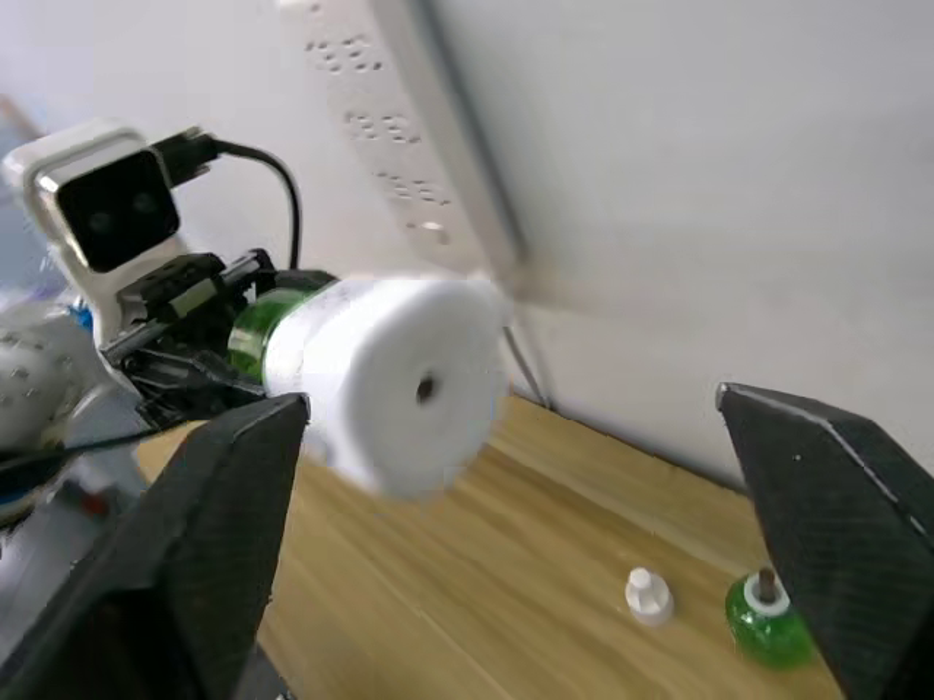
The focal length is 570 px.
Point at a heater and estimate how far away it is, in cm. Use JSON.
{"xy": [402, 379], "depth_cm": 14.1}
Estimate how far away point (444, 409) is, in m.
0.16
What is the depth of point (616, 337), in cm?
36.7
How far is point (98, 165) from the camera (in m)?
0.20
